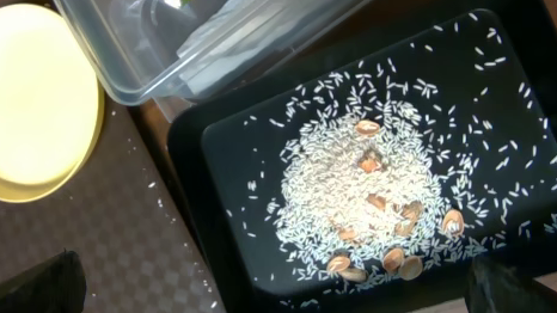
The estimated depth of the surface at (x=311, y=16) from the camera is 11.3 in.
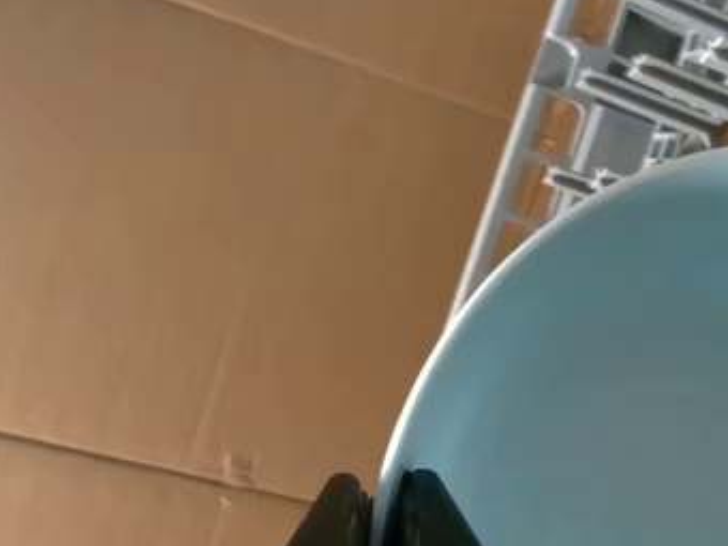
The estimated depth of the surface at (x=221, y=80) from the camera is 22.1 in.
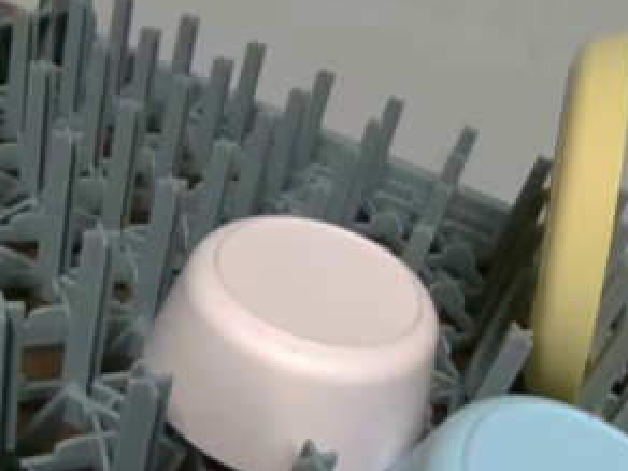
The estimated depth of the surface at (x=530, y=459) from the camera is 8.4 in.
